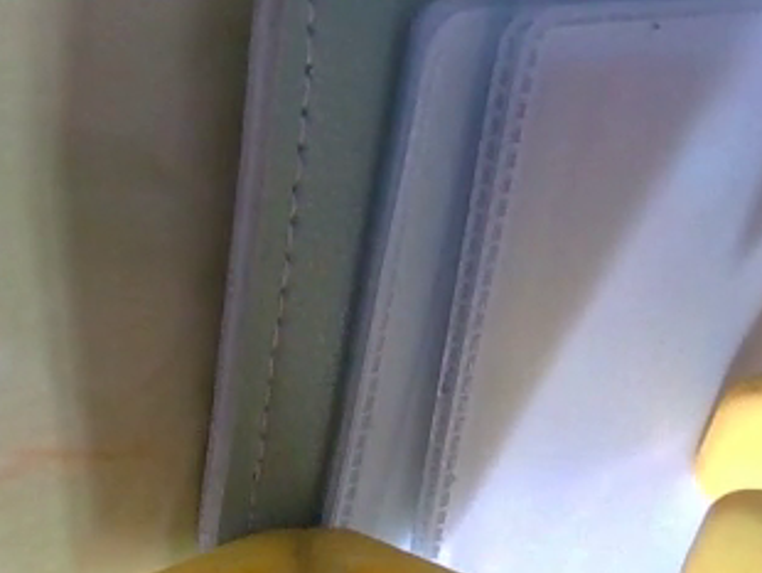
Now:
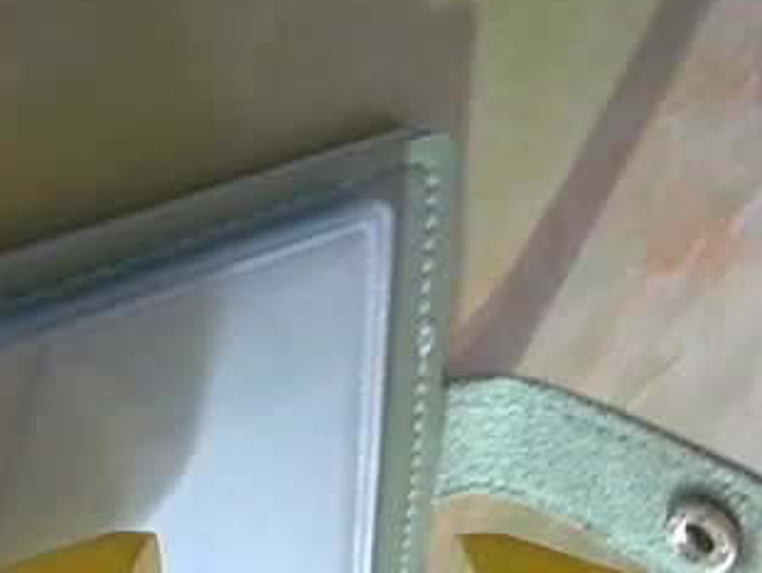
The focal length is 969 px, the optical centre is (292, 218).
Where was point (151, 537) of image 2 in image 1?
moved
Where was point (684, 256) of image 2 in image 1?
out of view
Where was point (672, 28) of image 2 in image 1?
out of view
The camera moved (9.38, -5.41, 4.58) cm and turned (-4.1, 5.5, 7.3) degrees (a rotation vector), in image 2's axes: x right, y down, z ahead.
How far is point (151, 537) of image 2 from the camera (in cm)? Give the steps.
Match in image 1: it moved, so can't triangulate
Estimated depth ≈ 8.9 cm
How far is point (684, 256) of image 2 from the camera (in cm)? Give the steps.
Match in image 1: out of view, so can't triangulate
Estimated depth ≈ 18.3 cm
